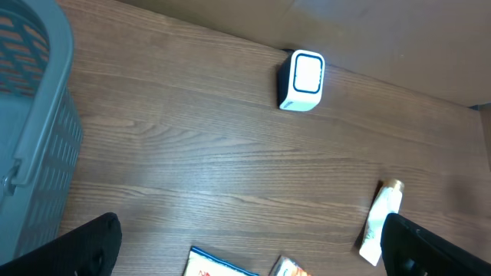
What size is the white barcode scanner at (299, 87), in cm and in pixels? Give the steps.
True size ≈ 13.6 cm
Edges: (297, 110), (303, 50)
Size in pixels = sqrt((303 - 297)^2 + (110 - 50)^2) = 60 px
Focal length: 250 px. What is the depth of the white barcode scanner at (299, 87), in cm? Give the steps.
Depth = focal length * true size / size in pixels = 250 * 13.6 / 60 = 56.7 cm
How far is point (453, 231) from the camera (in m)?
0.75
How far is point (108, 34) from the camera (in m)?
0.49
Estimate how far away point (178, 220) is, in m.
0.47
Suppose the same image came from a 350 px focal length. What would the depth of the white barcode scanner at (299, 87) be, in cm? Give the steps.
Depth = focal length * true size / size in pixels = 350 * 13.6 / 60 = 79.3 cm
